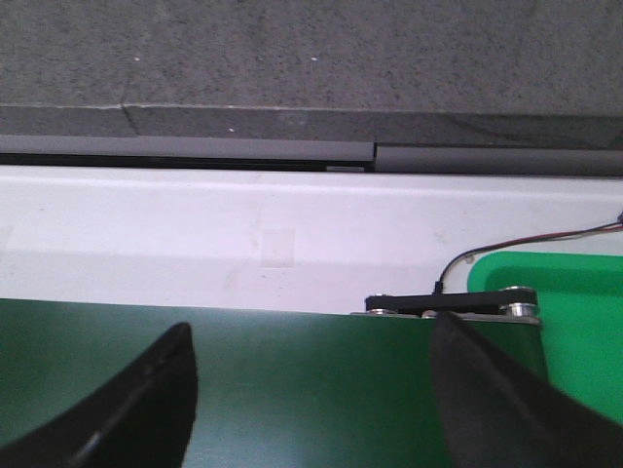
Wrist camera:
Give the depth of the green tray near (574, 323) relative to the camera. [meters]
0.380 meters
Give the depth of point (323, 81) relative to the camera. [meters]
0.412 meters
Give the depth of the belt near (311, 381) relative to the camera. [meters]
0.307 meters
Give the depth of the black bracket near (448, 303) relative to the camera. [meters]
0.334 meters
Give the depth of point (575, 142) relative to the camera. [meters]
0.398 meters
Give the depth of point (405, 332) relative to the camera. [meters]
0.319 meters
